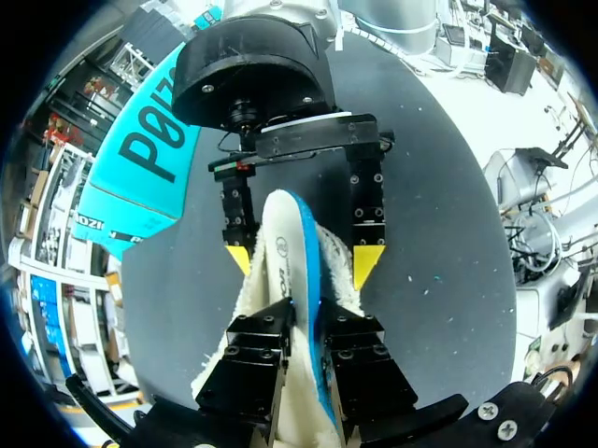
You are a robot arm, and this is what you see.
In this image, the depth of the insole @ 286,271 is roughly 110 mm.
The distance between the camera and the point at 431,132 comes out to 156 mm.
The real-world distance between the point at 292,249 and the insole @ 286,271 is approximately 13 mm.
